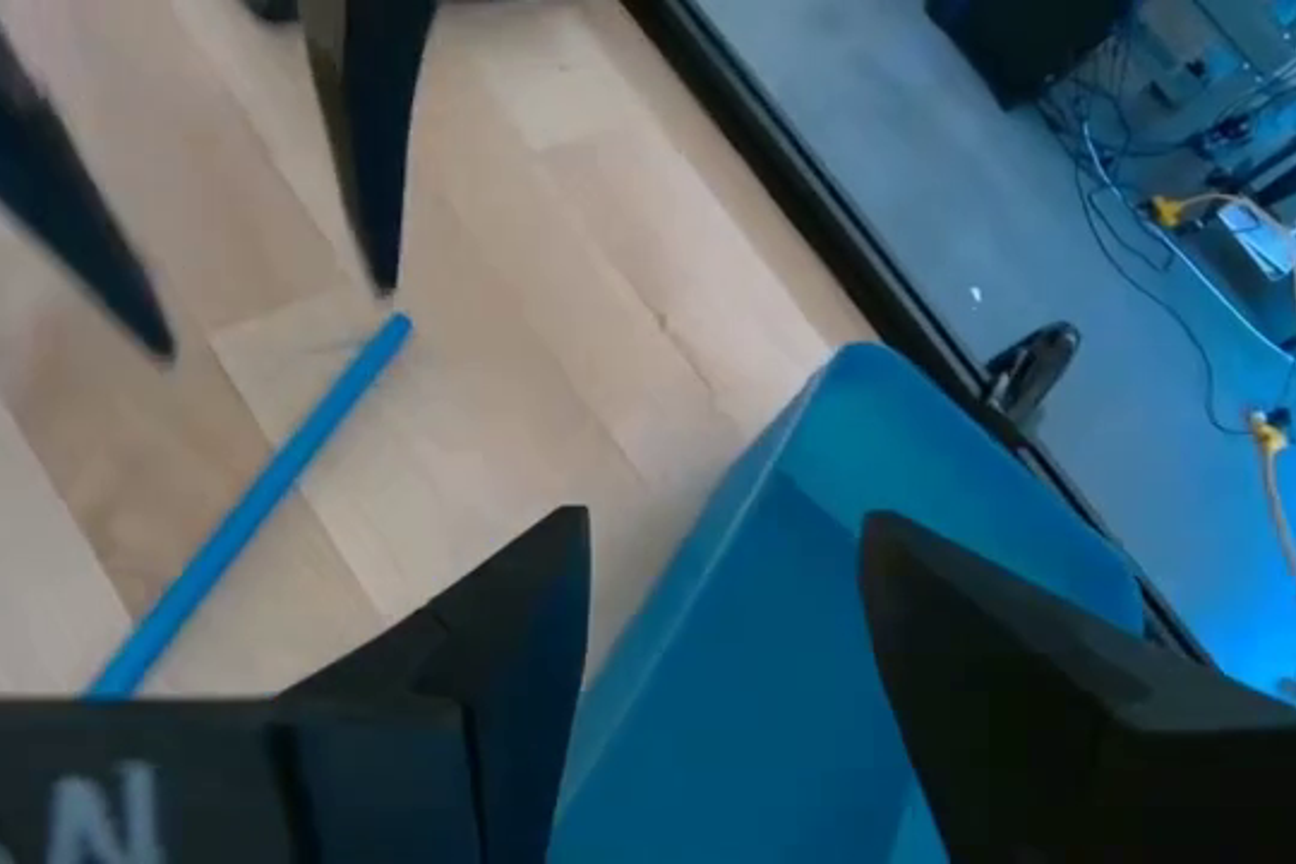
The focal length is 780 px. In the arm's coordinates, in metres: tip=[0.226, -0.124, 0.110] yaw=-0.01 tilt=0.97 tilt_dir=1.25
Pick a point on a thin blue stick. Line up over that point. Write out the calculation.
Thin blue stick: at (150, 639)
Going straight down, the gripper lands at: (498, 714)
Offset right in the image ≈ -0.082 m
Offset up in the image ≈ 0.008 m
Image right, in the arm's axes = (cos(yaw), sin(yaw)) = (cos(-0.01), sin(-0.01)) = (1.000, -0.010)
Image up, in the arm's axes = (-sin(yaw), cos(yaw)) = (0.010, 1.000)
Move = offset right * image right + offset up * image up = -0.082 * (1.000, -0.010) + 0.008 * (0.010, 1.000) = (-0.082, 0.009) m
Target = tip + move = (0.226, -0.124) + (-0.082, 0.009) = (0.144, -0.115) m
Distance to move = sqrt((-0.082)^2 + 0.009^2) = 0.082 m
Lined up already (within 0.02 m)? 0.082 >= 0.02, so no
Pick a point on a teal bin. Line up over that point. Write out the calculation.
Teal bin: at (735, 752)
Going straight down, the gripper lands at: (498, 714)
Offset right in the image ≈ 0.071 m
Offset up in the image ≈ -0.004 m
Image right, in the arm's axes = (cos(yaw), sin(yaw)) = (cos(-0.01), sin(-0.01)) = (1.000, -0.010)
Image up, in the arm's axes = (-sin(yaw), cos(yaw)) = (0.010, 1.000)
Move = offset right * image right + offset up * image up = 0.071 * (1.000, -0.010) + (-0.004) * (0.010, 1.000) = (0.071, -0.005) m
Target = tip + move = (0.226, -0.124) + (0.071, -0.005) = (0.297, -0.129) m
Distance to move = sqrt(0.071^2 + (-0.005)^2) = 0.071 m
Lined up already (within 0.02 m)? 0.071 >= 0.02, so no
